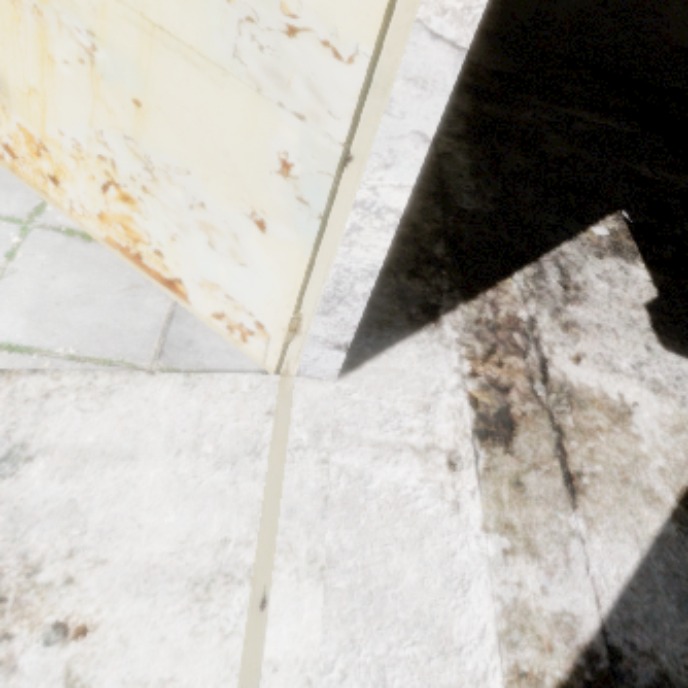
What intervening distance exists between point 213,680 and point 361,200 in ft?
6.51

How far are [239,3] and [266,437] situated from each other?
6.84 ft

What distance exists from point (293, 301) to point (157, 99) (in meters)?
1.15

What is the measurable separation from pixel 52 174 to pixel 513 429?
3.08 m

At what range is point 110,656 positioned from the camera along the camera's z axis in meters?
2.95

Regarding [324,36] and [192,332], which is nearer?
[324,36]

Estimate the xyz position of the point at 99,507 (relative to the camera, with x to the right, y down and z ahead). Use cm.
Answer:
(-106, 70, 334)

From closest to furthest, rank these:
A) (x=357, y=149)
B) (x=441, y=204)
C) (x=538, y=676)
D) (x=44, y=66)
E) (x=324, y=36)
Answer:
(x=324, y=36)
(x=357, y=149)
(x=538, y=676)
(x=44, y=66)
(x=441, y=204)

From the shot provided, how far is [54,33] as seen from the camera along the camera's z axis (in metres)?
3.34

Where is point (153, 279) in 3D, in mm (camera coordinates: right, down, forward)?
(-1060, -400, 3979)

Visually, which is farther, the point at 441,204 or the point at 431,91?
the point at 441,204

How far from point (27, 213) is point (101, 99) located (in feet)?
5.29

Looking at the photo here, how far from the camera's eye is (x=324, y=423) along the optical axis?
370 centimetres

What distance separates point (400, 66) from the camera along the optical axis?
7.85ft

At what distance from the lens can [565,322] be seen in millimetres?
4706

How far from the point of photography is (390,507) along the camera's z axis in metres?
3.47

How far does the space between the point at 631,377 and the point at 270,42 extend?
132 inches

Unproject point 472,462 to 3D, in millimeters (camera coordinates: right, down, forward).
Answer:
(737, 641, 3753)

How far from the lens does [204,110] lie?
118 inches

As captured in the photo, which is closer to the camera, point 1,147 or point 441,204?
point 1,147

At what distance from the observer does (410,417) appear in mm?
3852

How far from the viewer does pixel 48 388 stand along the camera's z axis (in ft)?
12.3

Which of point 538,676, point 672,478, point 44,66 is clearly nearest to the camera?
point 538,676
